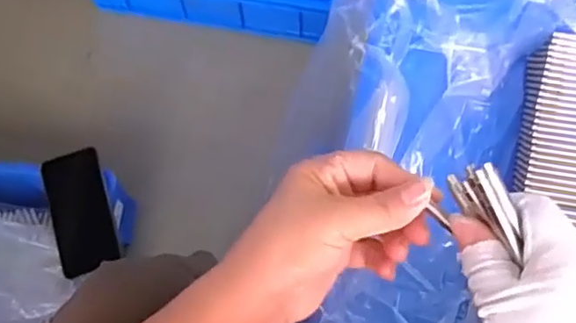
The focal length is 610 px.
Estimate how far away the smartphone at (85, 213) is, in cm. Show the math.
Edges: (67, 154), (93, 271)
True size parallel to the image plane ≈ 15.3 cm
Size in the image = √((93 − 67)² + (271 − 154)²) = 120 px
Distance from the camera = focal length × true size ÷ size in the image = 610 × 15.3 ÷ 120 = 77.8 cm
